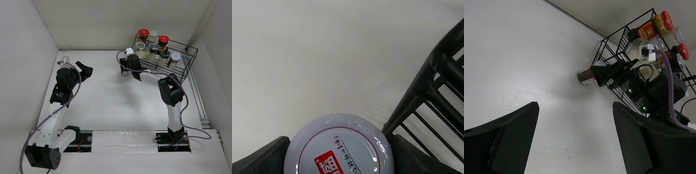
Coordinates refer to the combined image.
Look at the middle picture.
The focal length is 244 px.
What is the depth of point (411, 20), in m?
0.259
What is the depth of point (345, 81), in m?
0.245
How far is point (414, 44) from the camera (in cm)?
25.2
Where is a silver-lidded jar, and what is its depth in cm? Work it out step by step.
Location: (339, 170)
Edges: (283, 170), (393, 170)
Apparent span = 393 - 283 = 110 px
Actual span: about 5.6 cm
Depth = focal length * actual span / apparent span = 244 * 5.6 / 110 = 12.4 cm
